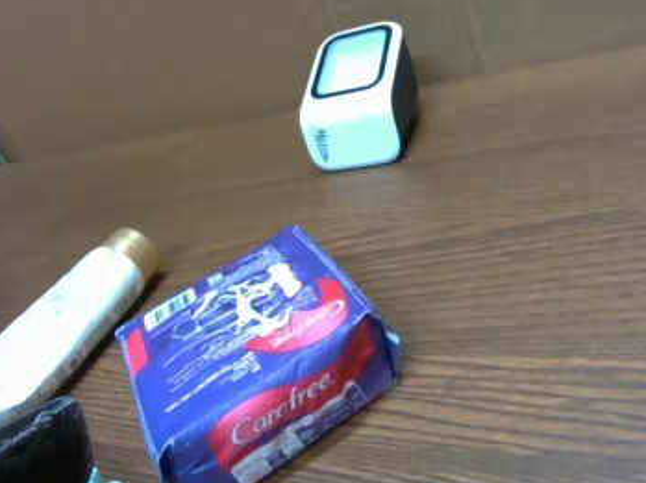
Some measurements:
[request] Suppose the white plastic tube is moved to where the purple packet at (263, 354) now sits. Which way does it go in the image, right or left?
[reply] Right.
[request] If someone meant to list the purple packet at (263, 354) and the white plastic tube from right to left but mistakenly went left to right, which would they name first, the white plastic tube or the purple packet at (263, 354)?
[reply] The white plastic tube.
